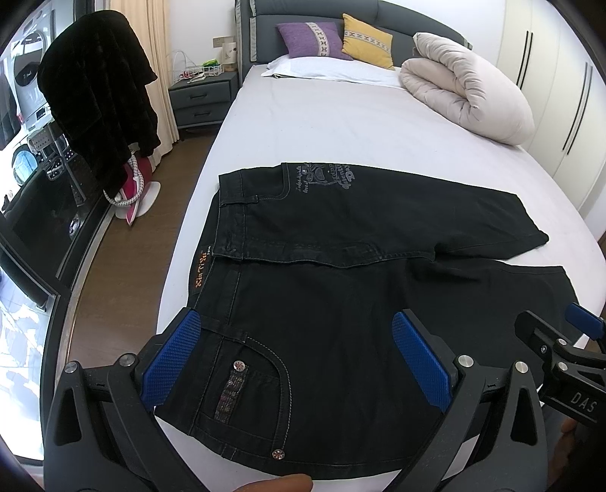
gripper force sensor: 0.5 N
Q1. Which is the more faraway one, the wooden floor at (152, 235) or point (250, 128)?
A1. The wooden floor at (152, 235).

Q2. Length of the straight line joining point (250, 128) and point (298, 336)? Roughly is fine.
A2. 542 mm.

Q3. Any idea how far point (242, 437) is from the wooden floor at (152, 235)? Roughly is fine.
A3. 1195 mm.

Q4. Could you check if point (242, 437) is closer to the camera than 400 mm?
A4. Yes.

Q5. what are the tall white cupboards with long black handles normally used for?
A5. Storing clothes and linens.

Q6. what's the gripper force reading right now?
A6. 0.5 N

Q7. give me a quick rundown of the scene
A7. A bedroom seen from above the foot of a bed with white bedding, with black trousers spread out on it. Cushions and a rolled quilt are at the far end, with a nightstand to the left and white wardrobes to the right. Dark gripper parts with blue pads show along the bottom edge.

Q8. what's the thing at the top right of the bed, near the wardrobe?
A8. It's a rolled-up, pale quilt or duvet.

